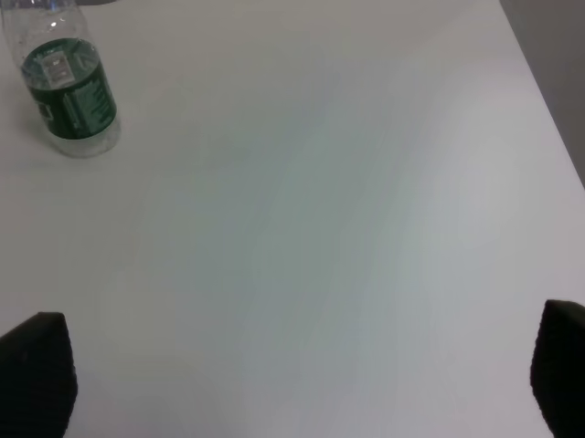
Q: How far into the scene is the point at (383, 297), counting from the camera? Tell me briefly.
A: 0.388 metres or so.
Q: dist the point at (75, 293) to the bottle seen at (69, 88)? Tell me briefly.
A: They're about 0.139 metres apart.
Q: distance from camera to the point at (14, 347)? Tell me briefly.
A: The depth is 0.099 metres.
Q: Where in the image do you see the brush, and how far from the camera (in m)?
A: I can't answer that: there isn't a brush in the photo.
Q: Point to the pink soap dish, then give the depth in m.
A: There isn't a pink soap dish in this view.
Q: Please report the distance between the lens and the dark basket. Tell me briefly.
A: I can't answer that: there isn't a dark basket in the photo.
